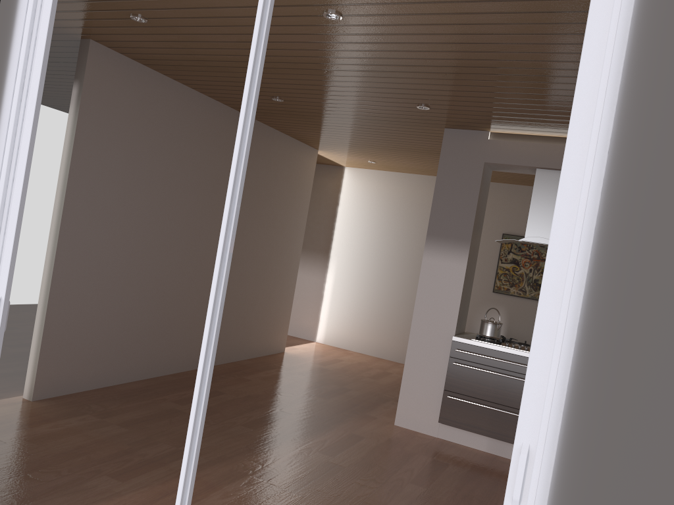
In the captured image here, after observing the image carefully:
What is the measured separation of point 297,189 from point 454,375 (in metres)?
3.37

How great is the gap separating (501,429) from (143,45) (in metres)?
4.07

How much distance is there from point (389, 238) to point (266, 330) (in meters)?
2.38

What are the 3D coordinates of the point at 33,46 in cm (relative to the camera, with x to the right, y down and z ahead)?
(-127, -86, 244)

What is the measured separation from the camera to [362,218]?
8680 mm

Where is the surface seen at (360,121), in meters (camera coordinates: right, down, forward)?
(0.22, -1.24, 5.51)

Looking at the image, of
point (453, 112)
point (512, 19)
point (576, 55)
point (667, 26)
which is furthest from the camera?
point (453, 112)

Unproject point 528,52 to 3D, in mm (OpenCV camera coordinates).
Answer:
(1026, -1072, 3133)

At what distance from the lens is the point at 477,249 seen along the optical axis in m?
5.37

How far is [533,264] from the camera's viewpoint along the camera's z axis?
7.62m

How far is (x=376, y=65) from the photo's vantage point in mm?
3773

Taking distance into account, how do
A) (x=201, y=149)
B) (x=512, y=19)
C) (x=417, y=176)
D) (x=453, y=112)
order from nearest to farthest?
(x=512, y=19), (x=453, y=112), (x=201, y=149), (x=417, y=176)

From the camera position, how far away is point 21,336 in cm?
616

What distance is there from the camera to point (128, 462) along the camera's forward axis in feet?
11.6

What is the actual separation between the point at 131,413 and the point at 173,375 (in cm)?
127

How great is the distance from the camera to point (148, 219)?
16.7ft

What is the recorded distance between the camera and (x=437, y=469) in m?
4.31

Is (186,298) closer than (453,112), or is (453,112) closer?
(453,112)

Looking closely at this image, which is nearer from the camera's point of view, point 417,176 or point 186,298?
point 186,298

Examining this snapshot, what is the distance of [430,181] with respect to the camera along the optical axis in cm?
828

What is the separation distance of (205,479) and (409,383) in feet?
7.39

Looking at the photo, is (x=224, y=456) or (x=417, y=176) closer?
(x=224, y=456)

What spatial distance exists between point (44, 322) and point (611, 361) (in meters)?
4.03
